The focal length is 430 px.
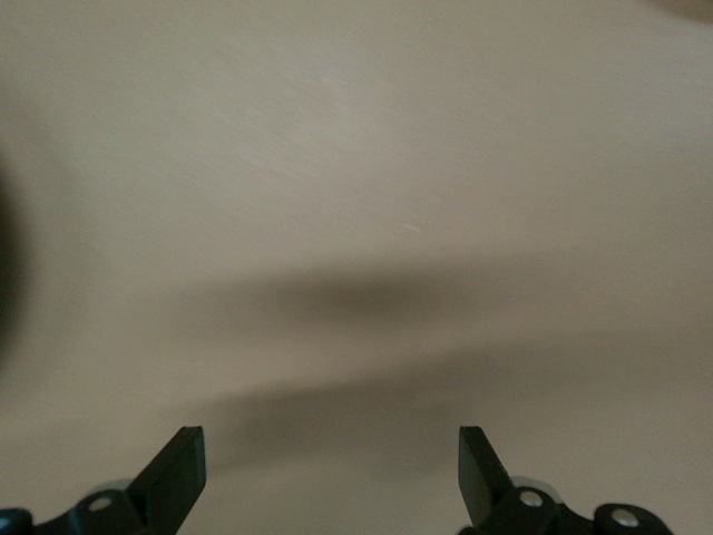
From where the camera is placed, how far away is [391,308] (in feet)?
0.72

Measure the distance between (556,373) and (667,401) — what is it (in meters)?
0.07

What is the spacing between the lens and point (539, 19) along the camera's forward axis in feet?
0.67

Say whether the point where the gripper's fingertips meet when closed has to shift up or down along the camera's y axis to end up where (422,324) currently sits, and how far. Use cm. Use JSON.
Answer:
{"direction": "up", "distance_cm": 3.5}

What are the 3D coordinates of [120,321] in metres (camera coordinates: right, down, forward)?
(-0.117, 0.024, 0.210)

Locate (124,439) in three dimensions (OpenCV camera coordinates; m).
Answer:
(-0.120, 0.085, 0.218)

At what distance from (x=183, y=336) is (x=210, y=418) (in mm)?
45

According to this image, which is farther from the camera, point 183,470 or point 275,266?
point 275,266

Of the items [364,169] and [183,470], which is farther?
[364,169]

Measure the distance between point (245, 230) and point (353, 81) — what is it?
0.09m

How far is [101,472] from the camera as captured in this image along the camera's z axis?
220 millimetres

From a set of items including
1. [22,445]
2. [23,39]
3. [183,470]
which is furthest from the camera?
[22,445]

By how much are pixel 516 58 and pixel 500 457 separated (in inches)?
8.11

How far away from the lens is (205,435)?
0.22 metres

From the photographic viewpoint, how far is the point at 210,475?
225 millimetres

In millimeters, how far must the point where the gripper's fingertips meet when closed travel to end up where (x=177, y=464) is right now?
57

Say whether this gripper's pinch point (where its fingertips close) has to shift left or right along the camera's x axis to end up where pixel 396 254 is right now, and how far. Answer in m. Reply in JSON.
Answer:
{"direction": "right", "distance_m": 0.028}

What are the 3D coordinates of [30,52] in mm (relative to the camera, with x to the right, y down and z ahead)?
(-147, -98, 191)

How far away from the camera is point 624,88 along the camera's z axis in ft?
0.69

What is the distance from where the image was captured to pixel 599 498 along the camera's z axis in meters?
0.24

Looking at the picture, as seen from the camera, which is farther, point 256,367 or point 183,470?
point 256,367

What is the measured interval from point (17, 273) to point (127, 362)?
6.5cm

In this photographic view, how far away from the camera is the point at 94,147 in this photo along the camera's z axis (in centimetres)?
19.8

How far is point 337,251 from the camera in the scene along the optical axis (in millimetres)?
213

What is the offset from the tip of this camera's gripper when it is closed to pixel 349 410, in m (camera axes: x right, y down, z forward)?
(0.005, 0.010, 0.061)

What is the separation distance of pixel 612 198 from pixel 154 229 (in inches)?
8.97

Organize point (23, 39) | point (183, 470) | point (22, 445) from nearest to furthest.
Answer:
point (183, 470)
point (23, 39)
point (22, 445)
